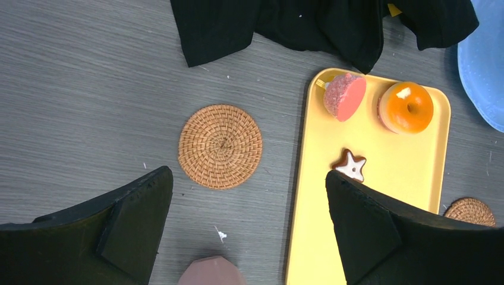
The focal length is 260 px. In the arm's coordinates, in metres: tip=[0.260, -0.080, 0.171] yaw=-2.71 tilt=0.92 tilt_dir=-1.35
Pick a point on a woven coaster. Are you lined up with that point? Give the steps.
Woven coaster: pixel (221, 139)
Spot straight below the gripper: (216, 161)
Error right in the image: about 0.006 m
Error up in the image: about 0.026 m
Image right, in the arm's axes = (cos(yaw), sin(yaw)) = (cos(-2.71), sin(-2.71)) = (-0.908, -0.418)
Image up, in the arm's axes = (-sin(yaw), cos(yaw)) = (0.418, -0.908)
Move = error right * image right + error up * image up = 0.006 * (-0.908, -0.418) + 0.026 * (0.418, -0.908) = (0.005, -0.026) m
Goal = tip + move = (0.260, -0.080) + (0.005, -0.026) = (0.265, -0.106) m
Distance to move = sqrt(0.005^2 + (-0.026)^2) = 0.026 m
Lined up (within 0.02 m)? 0.026 >= 0.02, so no
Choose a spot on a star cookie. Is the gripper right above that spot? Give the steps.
Star cookie: pixel (350, 163)
Spot straight below the gripper: (216, 161)
Error right in the image: about 0.171 m
Error up in the image: about -0.005 m
Image right, in the arm's axes = (cos(yaw), sin(yaw)) = (cos(-2.71), sin(-2.71)) = (-0.908, -0.418)
Image up, in the arm's axes = (-sin(yaw), cos(yaw)) = (0.418, -0.908)
Move = error right * image right + error up * image up = 0.171 * (-0.908, -0.418) + (-0.005) * (0.418, -0.908) = (-0.157, -0.067) m
Goal = tip + move = (0.260, -0.080) + (-0.157, -0.067) = (0.103, -0.147) m
Distance to move = sqrt((-0.157)^2 + (-0.067)^2) = 0.171 m
Lined up (within 0.02 m)? 0.171 >= 0.02, so no
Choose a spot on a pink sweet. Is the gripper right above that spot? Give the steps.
Pink sweet: pixel (345, 90)
Spot straight below the gripper: (216, 161)
Error right in the image: about 0.134 m
Error up in the image: about 0.078 m
Image right, in the arm's axes = (cos(yaw), sin(yaw)) = (cos(-2.71), sin(-2.71)) = (-0.908, -0.418)
Image up, in the arm's axes = (-sin(yaw), cos(yaw)) = (0.418, -0.908)
Move = error right * image right + error up * image up = 0.134 * (-0.908, -0.418) + 0.078 * (0.418, -0.908) = (-0.089, -0.127) m
Goal = tip + move = (0.260, -0.080) + (-0.089, -0.127) = (0.171, -0.207) m
Distance to move = sqrt((-0.089)^2 + (-0.127)^2) = 0.155 m
Lined up (within 0.02 m)? 0.155 >= 0.02, so no
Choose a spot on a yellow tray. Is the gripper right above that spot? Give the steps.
Yellow tray: pixel (403, 169)
Spot straight below the gripper: (216, 161)
Error right in the image: about 0.263 m
Error up in the image: about -0.015 m
Image right, in the arm's axes = (cos(yaw), sin(yaw)) = (cos(-2.71), sin(-2.71)) = (-0.908, -0.418)
Image up, in the arm's axes = (-sin(yaw), cos(yaw)) = (0.418, -0.908)
Move = error right * image right + error up * image up = 0.263 * (-0.908, -0.418) + (-0.015) * (0.418, -0.908) = (-0.245, -0.096) m
Goal = tip + move = (0.260, -0.080) + (-0.245, -0.096) = (0.015, -0.176) m
Distance to move = sqrt((-0.245)^2 + (-0.096)^2) = 0.263 m
Lined up (within 0.02 m)? 0.263 >= 0.02, so no
